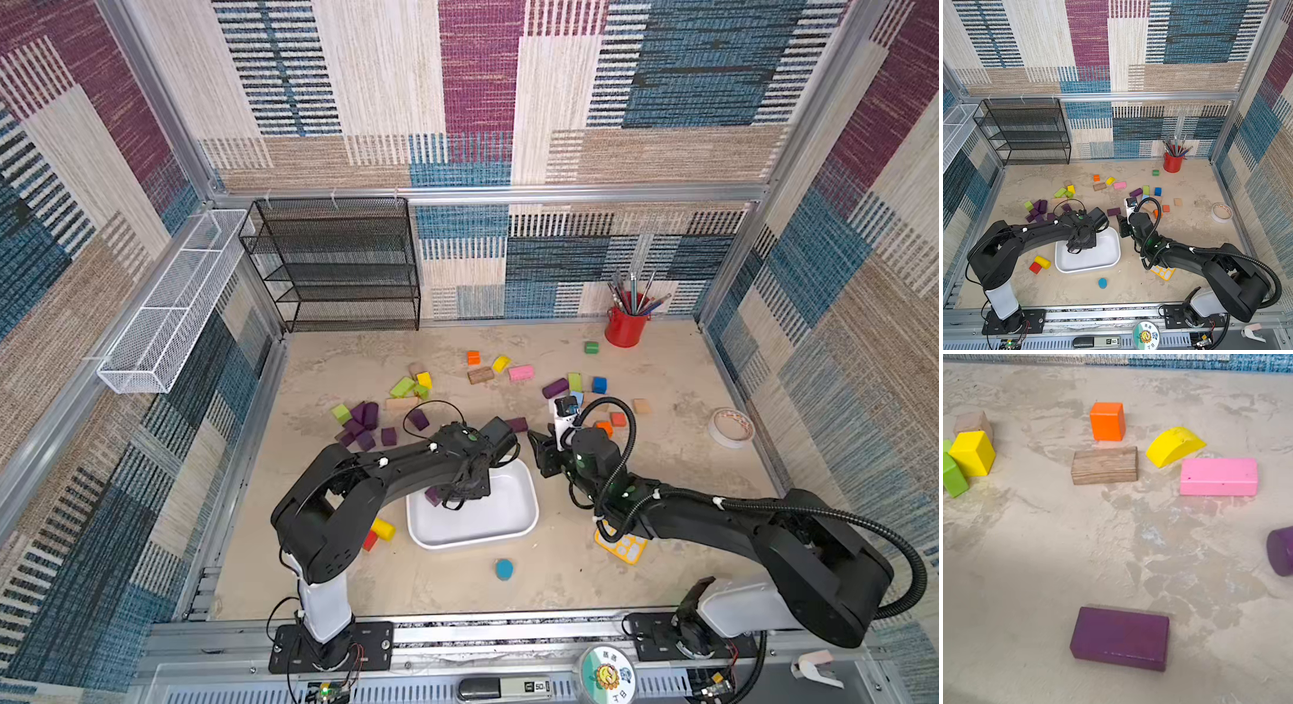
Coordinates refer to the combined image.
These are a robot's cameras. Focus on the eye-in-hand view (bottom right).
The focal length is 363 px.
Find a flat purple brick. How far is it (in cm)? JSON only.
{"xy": [1119, 638], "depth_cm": 22.5}
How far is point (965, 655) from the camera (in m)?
0.252
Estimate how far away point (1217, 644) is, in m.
0.228
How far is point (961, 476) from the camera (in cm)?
34.9
